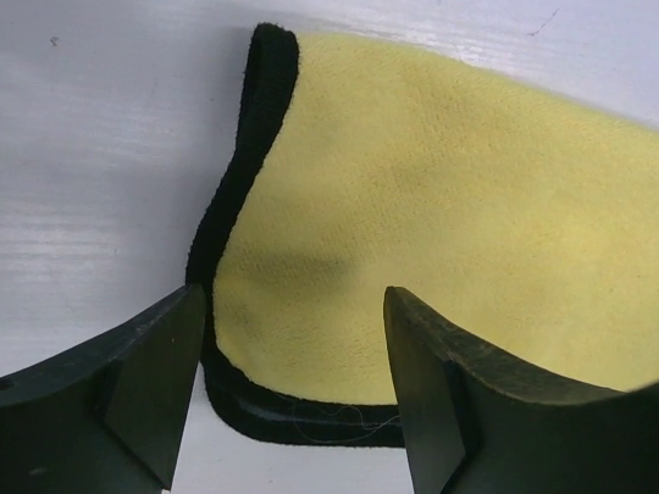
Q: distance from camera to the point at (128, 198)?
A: 0.147 m
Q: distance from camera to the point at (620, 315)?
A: 0.211 m
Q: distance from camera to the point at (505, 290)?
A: 0.191 m
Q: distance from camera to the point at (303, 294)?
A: 0.167 m
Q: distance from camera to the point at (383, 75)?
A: 0.148 m
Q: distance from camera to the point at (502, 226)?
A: 0.179 m
